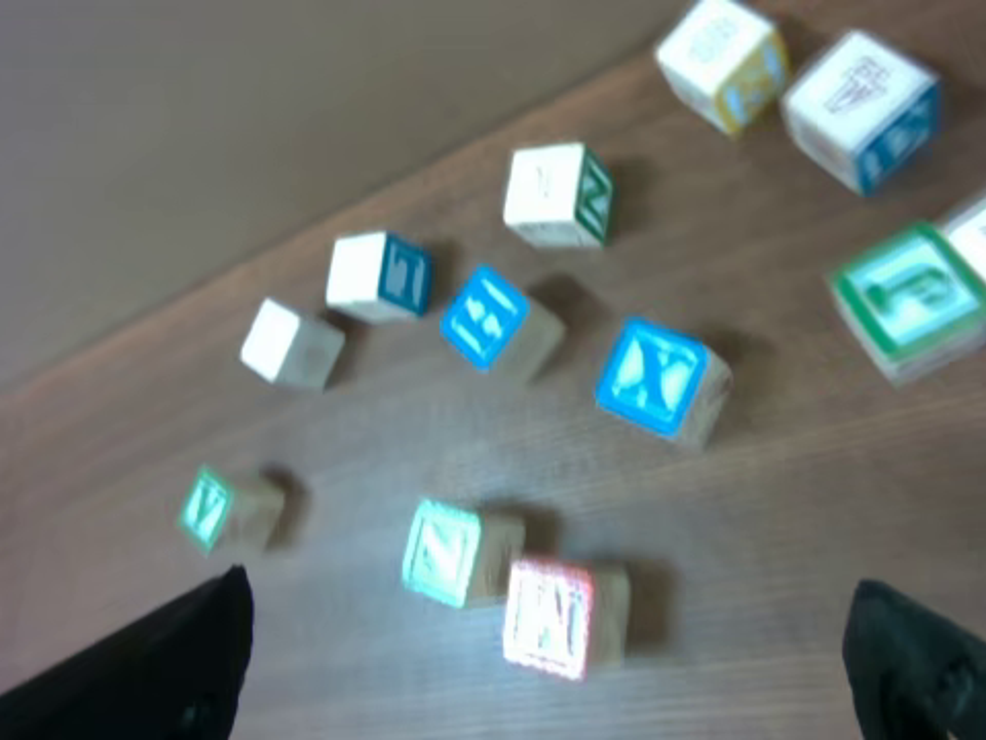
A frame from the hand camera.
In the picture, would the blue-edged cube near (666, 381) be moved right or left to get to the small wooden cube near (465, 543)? left
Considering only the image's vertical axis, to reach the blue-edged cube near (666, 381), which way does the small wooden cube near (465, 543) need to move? up
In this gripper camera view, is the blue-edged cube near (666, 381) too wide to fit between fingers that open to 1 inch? Yep
